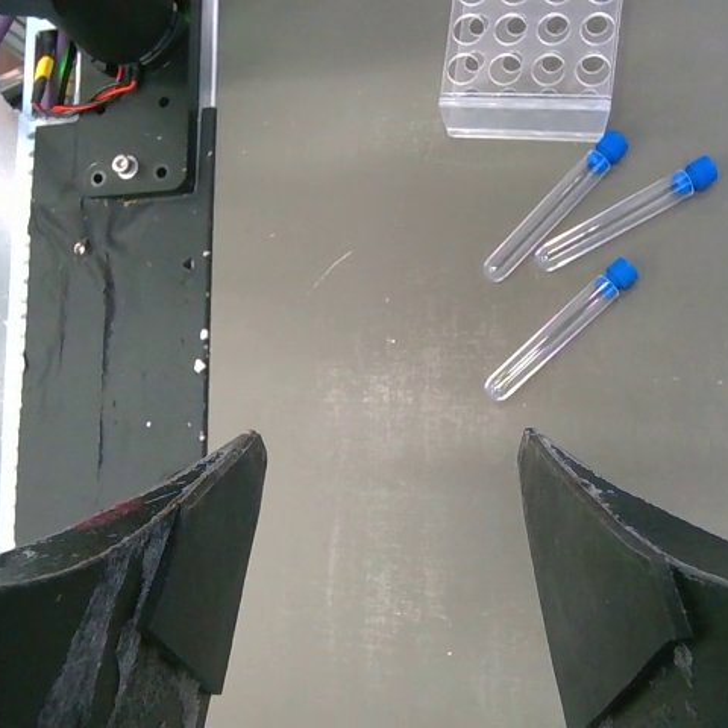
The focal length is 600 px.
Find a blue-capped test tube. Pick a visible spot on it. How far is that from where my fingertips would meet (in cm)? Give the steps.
Where the fingertips would meet: at (391, 449), depth ~ 14.9 cm
Blue-capped test tube: at (690, 181), depth ~ 26.6 cm
Forward = object depth - fingertip depth = 26.6 - 14.9 = 11.7 cm
Right of the fingertips ~ 13.2 cm
Down from the fingertips ~ -10.5 cm
Total distance = sqrt(forward**2 + right**2 + down**2) = sqrt(11.7**2 + 13.2**2 + (-10.5)**2) = 20.5 cm
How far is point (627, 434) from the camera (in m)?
0.274
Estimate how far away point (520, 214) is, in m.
0.290
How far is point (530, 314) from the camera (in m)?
0.286
